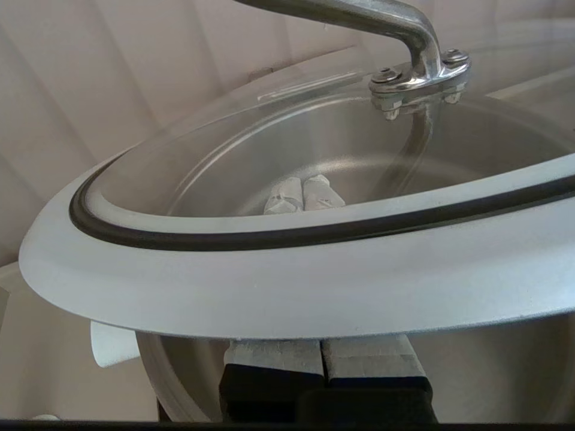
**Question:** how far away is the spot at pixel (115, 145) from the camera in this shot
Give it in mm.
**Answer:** 385 mm

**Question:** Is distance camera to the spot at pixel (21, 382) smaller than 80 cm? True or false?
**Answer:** true

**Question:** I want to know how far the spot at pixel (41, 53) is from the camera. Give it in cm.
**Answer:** 30.9 cm

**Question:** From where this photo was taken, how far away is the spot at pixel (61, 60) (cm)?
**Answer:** 31.7 cm

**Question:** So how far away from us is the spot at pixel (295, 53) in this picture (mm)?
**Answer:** 377 mm

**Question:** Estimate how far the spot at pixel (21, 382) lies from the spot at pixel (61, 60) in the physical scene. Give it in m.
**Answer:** 0.300 m

